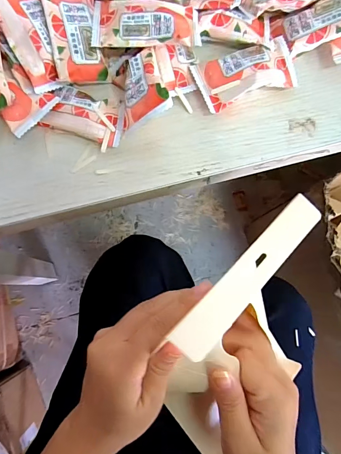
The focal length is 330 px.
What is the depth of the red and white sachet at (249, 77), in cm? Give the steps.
Opposite edges: (199, 90), (292, 59)
True span ~ 7.4 cm
Apparent span = sqrt((292 - 199)**2 + (90 - 59)**2) = 98 px
Distance = focal length * true span / apparent span = 330 * 7.4 / 98 = 24.9 cm
